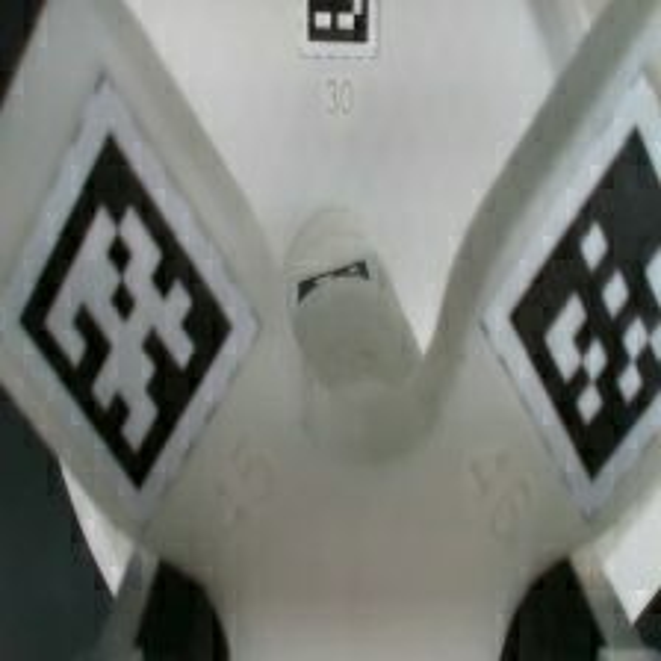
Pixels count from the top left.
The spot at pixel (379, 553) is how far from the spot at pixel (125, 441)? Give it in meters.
About 0.036 meters.

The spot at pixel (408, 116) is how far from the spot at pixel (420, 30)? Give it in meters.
About 0.016 meters.

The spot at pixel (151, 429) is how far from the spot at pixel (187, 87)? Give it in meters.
About 0.117 meters.

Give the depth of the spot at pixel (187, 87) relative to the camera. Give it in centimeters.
It's roughly 16.2 centimeters from the lens.

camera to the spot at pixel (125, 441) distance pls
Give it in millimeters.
Its depth is about 62 millimeters.

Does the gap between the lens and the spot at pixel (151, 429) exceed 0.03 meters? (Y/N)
Y

